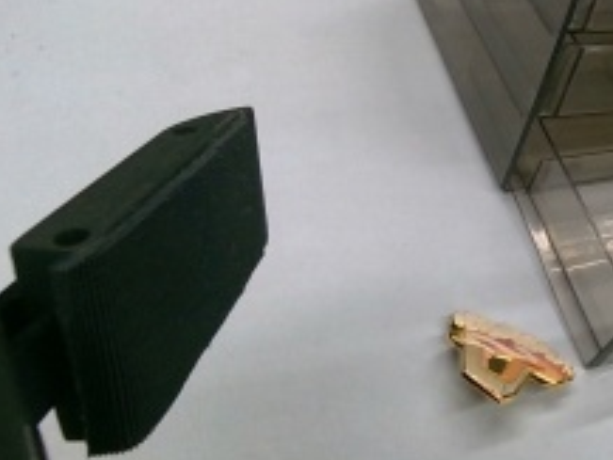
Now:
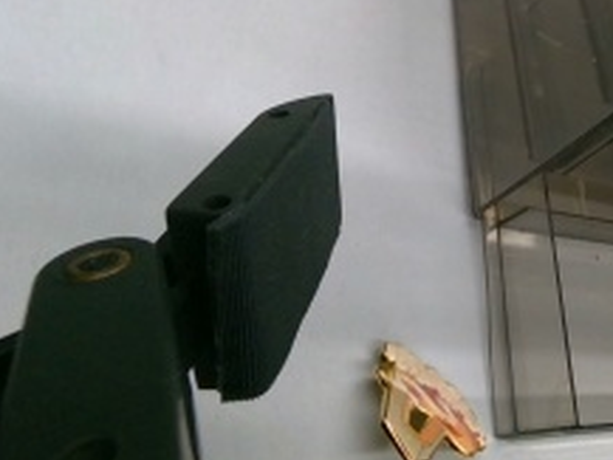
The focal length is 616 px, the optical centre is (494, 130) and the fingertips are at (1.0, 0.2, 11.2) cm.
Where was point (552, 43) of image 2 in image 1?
[501, 10]
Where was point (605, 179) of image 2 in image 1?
[608, 107]
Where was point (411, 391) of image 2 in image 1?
[485, 345]
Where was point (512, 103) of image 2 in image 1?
[495, 80]
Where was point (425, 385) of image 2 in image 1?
[498, 337]
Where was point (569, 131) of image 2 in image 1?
[536, 73]
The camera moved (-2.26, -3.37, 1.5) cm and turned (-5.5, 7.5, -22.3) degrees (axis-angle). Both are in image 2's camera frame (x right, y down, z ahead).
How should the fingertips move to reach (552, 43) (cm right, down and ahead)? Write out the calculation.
Match in image 1: (501, 10)
Lens distortion: small
Without the rotation = (501, 10) rotated by (5.5, -7.5, 22.3) degrees = (479, -55)
Parallax in y = -55 - 43 = -98 px
Pixels from centre = -55 - 130 = -185 px
Depth = (focal length * move down - pixels from centre * move ahead) / parallax = (616 * (-3.37) - (-185) * 1.5) / (-98) = (-2075.92 - (-277.5)) / (-98) = -1798.42 / (-98) = 18.4 cm
Right of the camera = (x - centre x) * depth / focal length = (552 - 494) * 18.4 / 616 = 1.7 cm
Down from the camera = (y - centre y) * depth / focal length = (43 - 130) * 18.4 / 616 = -2.6 cm
From the fingertips = (right, down, depth) - fingertips = (1.7, -2.6, 18.4) - (1.0, 0.2, 11.2) = (0.7, -2.8, 7.2) cm
Between the fingers? no
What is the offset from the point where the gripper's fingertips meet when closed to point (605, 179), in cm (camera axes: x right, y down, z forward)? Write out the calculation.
Match in image 1: (608, 107)
Lens distortion: small
Without the rotation = (608, 107) rotated by (5.5, -7.5, 22.3) degrees = (540, 79)
Parallax in y = 79 - 179 = -100 px
Pixels from centre = 79 - 130 = -51 px
Depth = (focal length * move down - pixels from centre * move ahead) / parallax = (616 * (-3.37) - (-51) * 1.5) / (-100) = (-2075.92 - (-76.5)) / (-100) = -1999.42 / (-100) = 20.0 cm
Right of the camera = (x - centre x) * depth / focal length = (605 - 494) * 20.0 / 616 = 3.6 cm
Down from the camera = (y - centre y) * depth / focal length = (179 - 130) * 20.0 / 616 = 1.6 cm
From the fingertips = (right, down, depth) - fingertips = (3.6, 1.6, 20.0) - (1.0, 0.2, 11.2) = (2.6, 1.4, 8.8) cm
Between the fingers? no
